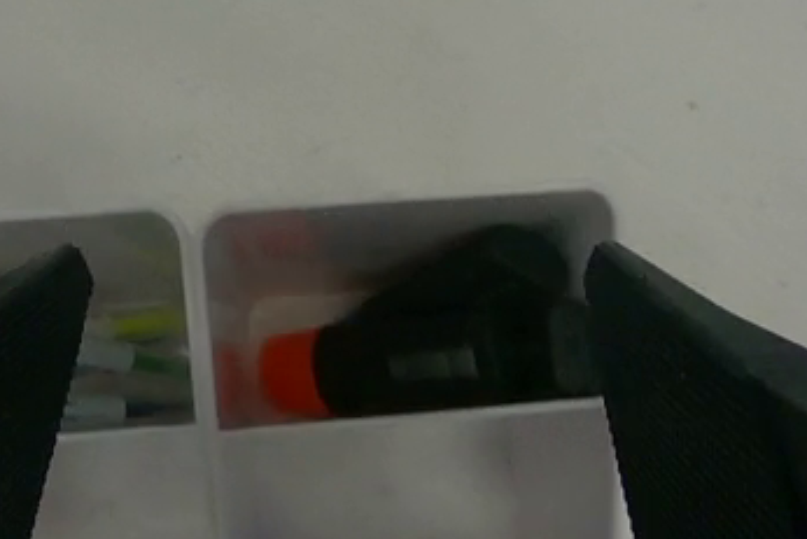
gripper tip distance to the tray seen at (406, 519):
18.8 cm.
